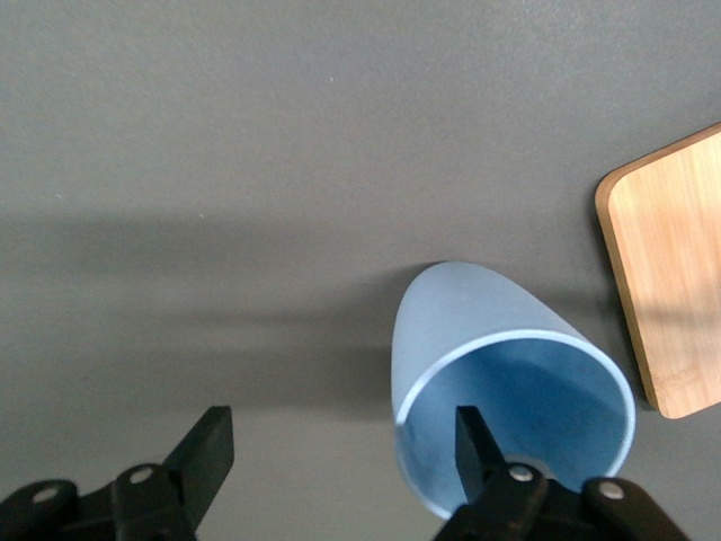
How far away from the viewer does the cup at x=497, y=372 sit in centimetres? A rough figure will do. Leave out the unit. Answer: 22
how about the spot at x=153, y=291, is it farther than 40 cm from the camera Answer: No
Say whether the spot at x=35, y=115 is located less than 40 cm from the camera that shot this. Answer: Yes
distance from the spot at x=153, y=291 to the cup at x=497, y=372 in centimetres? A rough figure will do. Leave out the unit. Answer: 18
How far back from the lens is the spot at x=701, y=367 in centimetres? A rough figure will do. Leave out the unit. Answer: 24
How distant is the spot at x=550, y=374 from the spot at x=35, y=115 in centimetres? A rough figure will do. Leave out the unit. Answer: 25
